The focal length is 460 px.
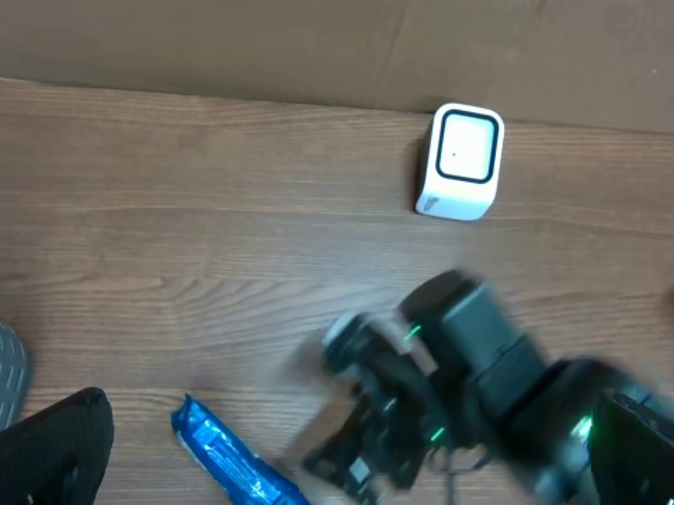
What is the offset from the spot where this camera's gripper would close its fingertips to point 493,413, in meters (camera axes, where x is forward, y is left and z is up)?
(0.183, -0.096, -0.066)

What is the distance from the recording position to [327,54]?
0.554 meters

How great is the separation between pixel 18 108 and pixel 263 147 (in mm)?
308

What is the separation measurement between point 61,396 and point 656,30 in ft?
2.527

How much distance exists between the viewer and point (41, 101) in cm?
58.4

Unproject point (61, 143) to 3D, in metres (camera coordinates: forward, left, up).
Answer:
(0.569, 0.342, 0.135)

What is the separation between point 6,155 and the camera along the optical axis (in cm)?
55.6

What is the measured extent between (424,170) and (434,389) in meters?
0.300

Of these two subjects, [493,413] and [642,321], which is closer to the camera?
[493,413]

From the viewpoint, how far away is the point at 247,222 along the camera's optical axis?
56.5 cm

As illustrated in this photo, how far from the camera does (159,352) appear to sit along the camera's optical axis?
0.504m

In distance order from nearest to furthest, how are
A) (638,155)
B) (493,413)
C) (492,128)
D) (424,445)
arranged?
(493,413)
(424,445)
(492,128)
(638,155)

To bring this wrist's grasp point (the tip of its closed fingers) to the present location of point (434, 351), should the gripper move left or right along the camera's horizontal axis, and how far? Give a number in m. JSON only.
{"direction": "right", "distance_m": 0.064}

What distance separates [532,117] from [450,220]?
0.218 m

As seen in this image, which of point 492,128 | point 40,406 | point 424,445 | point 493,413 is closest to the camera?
point 493,413

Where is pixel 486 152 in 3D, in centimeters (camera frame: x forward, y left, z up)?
(54.8, -18.2, 12.2)

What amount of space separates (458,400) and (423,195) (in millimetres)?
299

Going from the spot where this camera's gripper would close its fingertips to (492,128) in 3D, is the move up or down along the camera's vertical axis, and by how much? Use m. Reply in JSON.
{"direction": "up", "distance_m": 0.185}

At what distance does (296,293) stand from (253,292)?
5.1 cm

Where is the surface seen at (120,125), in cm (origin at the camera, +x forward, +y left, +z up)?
(58.6, 27.7, 16.2)

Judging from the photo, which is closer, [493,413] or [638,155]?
[493,413]

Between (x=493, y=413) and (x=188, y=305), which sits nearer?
(x=493, y=413)

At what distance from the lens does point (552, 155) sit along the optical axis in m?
0.651

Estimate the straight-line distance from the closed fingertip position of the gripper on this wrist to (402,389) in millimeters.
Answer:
271

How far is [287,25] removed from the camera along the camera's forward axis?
0.518 meters

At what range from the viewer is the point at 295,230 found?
1.863 ft

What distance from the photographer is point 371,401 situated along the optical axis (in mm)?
370
